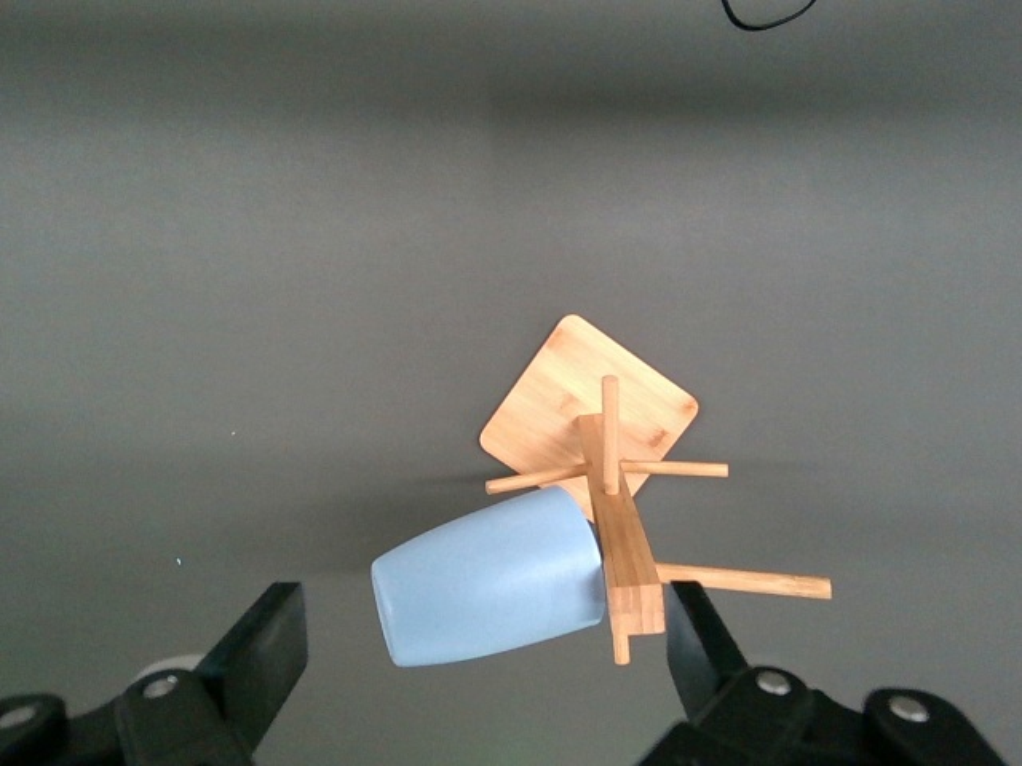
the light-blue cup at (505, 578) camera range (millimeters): 295
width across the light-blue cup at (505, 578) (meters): 0.067
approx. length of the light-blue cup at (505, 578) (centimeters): 11.0
